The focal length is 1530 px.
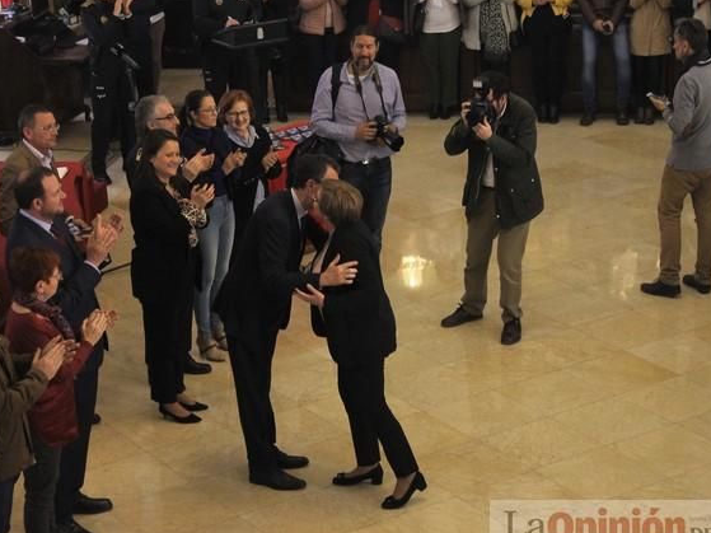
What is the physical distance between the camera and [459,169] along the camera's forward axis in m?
11.2

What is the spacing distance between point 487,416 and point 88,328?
2.36 m

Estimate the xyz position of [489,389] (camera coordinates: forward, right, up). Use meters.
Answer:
(7.60, 0.66, -0.61)

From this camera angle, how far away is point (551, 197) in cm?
1050

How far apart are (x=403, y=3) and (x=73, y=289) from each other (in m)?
7.01

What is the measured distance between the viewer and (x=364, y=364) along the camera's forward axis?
6.19m

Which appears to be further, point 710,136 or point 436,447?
point 710,136

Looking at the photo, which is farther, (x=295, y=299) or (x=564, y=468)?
(x=295, y=299)

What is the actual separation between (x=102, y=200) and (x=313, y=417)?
3.30 meters

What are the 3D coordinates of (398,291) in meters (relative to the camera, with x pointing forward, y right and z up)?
(8.90, 0.25, -0.15)

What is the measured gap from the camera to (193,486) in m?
6.73

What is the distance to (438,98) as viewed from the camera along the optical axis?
12.7m

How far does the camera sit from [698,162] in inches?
335

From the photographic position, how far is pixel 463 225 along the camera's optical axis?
9945 millimetres

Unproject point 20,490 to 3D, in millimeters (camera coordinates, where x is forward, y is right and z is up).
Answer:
(6744, -1471, -985)

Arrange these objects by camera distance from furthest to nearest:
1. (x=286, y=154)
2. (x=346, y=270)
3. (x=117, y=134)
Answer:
(x=117, y=134) → (x=286, y=154) → (x=346, y=270)

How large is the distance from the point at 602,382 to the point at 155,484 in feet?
7.66

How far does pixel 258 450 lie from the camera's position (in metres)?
6.63

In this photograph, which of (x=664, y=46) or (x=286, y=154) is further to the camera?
(x=664, y=46)

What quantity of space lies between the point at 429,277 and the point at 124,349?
6.36ft

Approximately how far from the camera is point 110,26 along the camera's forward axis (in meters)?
11.2

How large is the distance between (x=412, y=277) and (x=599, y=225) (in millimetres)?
1525

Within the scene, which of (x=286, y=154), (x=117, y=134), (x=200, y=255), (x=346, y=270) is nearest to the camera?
(x=346, y=270)
